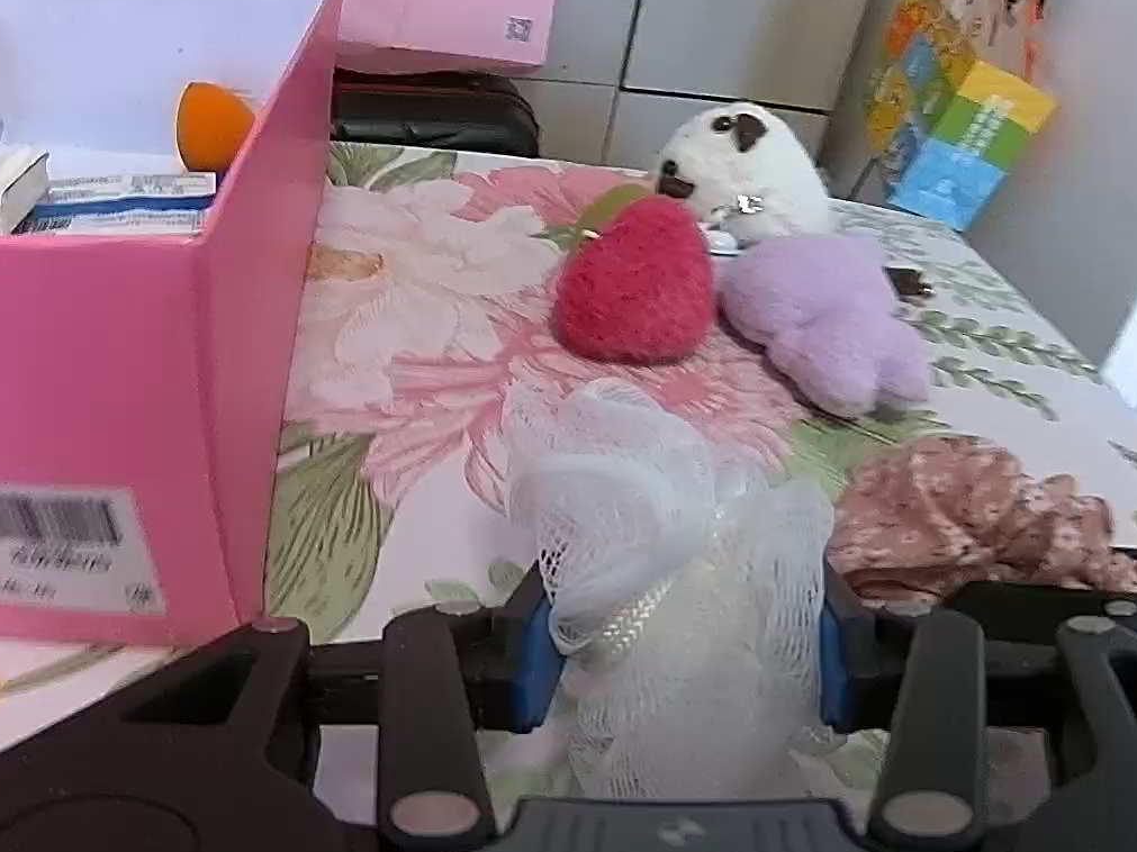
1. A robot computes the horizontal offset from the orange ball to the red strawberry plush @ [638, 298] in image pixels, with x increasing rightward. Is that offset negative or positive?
positive
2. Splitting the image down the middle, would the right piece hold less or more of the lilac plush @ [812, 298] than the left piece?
more
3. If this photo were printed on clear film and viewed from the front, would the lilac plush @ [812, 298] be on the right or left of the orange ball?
right
